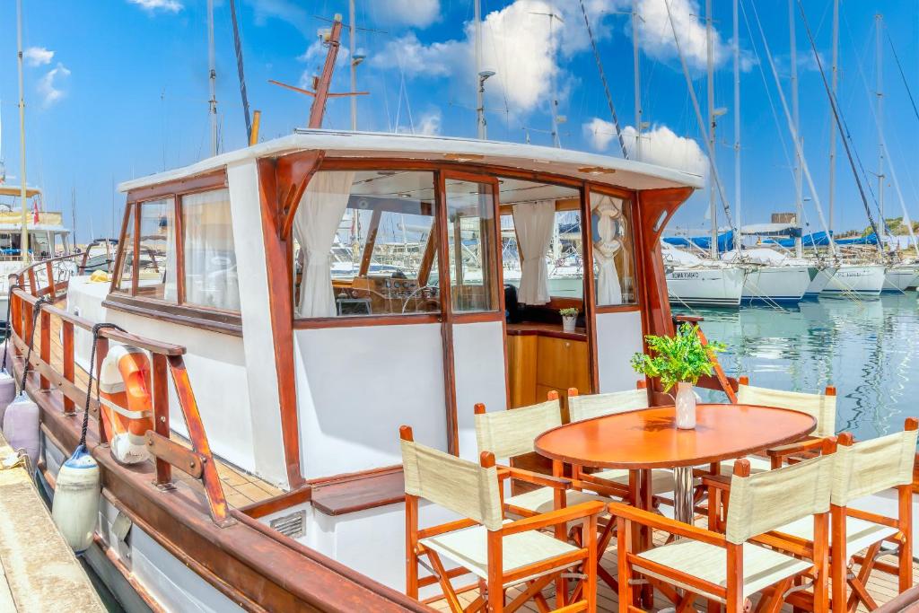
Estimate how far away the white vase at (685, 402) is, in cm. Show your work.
Endpoints: (686, 381), (685, 429)
Physical size ≈ 23.1 cm
Apparent size = √((686 − 685)² + (429 − 381)²) = 48 px
Focal length ≈ 720 px
Distance = focal length × physical size / apparent size = 720 × 23.1 / 48 = 346.5 cm
